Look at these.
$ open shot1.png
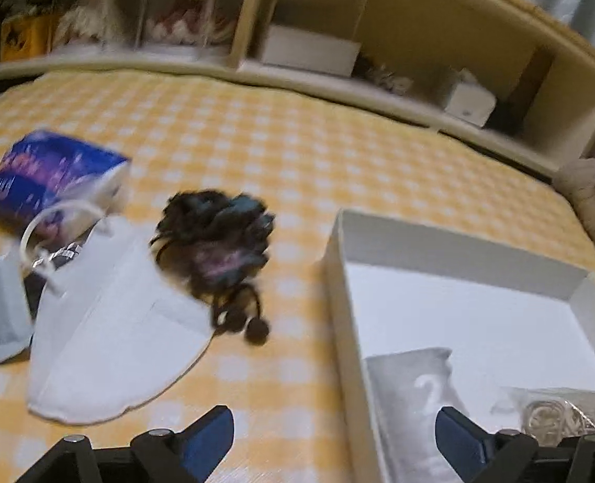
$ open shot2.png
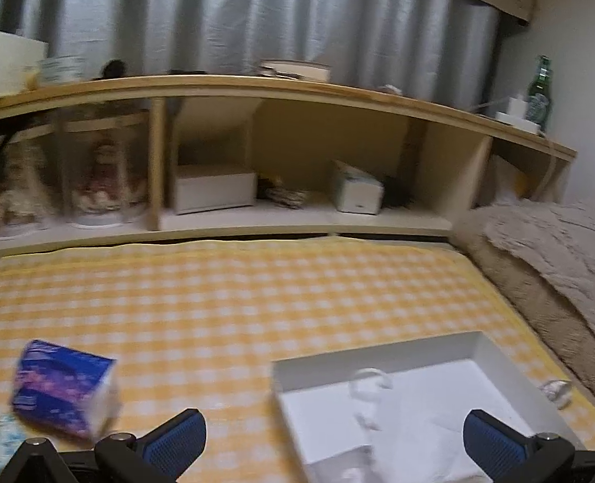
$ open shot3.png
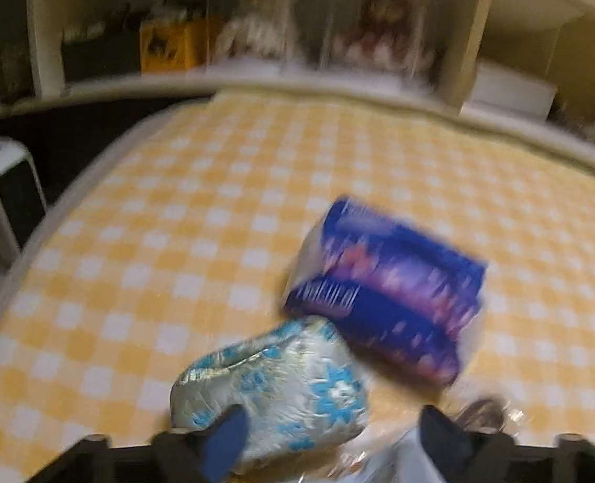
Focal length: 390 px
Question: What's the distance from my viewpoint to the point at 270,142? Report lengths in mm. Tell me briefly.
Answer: About 420mm.

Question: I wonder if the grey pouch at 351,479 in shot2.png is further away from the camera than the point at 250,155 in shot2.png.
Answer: No.

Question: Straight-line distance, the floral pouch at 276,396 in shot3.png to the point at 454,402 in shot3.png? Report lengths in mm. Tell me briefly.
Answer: ~126mm

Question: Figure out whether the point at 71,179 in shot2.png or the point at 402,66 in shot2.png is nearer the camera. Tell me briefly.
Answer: The point at 71,179 in shot2.png is nearer.

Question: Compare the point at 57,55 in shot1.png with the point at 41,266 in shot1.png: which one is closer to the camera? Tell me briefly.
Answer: The point at 41,266 in shot1.png.

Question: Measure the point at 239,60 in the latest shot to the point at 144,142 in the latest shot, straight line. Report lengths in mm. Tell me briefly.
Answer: Roughly 258mm in a straight line.

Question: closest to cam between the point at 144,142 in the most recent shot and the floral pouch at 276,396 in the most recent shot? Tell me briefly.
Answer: That would be the floral pouch at 276,396 in the most recent shot.

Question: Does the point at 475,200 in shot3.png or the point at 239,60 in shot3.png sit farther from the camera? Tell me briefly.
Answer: The point at 239,60 in shot3.png is more distant.

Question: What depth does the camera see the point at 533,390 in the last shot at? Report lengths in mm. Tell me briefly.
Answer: The camera is 226mm from the point at 533,390 in the last shot.

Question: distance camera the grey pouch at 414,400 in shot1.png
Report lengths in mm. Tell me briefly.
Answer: 211mm or so.

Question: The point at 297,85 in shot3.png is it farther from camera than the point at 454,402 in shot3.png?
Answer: Yes.

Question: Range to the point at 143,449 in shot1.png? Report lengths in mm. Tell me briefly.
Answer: Roughly 79mm from the viewpoint.

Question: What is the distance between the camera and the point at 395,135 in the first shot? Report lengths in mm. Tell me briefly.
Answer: Somewhere near 567mm.

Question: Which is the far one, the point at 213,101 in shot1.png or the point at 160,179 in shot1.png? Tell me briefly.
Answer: The point at 213,101 in shot1.png, by depth.

